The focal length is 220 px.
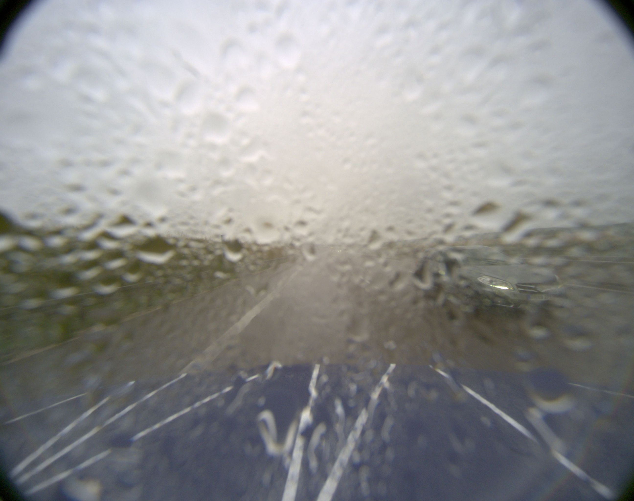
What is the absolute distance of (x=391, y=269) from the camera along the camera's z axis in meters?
11.3

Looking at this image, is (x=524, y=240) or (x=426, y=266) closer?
(x=426, y=266)

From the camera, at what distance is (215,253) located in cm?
2158

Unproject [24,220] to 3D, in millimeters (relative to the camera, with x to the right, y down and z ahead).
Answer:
(-13969, -1570, 10592)

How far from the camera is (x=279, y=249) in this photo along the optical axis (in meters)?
52.0

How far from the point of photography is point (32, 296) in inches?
262

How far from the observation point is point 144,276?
10927 millimetres

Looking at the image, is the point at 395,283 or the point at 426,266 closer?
the point at 426,266

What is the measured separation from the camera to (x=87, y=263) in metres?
9.41

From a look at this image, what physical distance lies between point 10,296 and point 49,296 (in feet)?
2.35

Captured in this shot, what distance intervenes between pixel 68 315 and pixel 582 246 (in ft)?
142

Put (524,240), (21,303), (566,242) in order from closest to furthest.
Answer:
(21,303)
(566,242)
(524,240)

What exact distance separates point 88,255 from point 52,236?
4.48 ft

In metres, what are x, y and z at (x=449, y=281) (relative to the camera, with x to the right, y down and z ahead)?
(4.41, 0.97, 7.46)

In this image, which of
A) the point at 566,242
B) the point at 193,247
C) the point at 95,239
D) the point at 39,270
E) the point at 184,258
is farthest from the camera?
the point at 566,242

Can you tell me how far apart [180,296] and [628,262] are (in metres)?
18.1

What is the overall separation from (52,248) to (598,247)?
45.7 m

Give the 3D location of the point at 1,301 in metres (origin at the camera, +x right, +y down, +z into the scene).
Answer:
(-8.44, 1.27, 5.93)

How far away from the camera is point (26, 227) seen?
965 centimetres

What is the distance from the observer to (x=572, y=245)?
28048 mm

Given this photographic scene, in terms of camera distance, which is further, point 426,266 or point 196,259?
point 196,259

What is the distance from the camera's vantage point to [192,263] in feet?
52.6

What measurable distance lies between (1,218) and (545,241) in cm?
5118
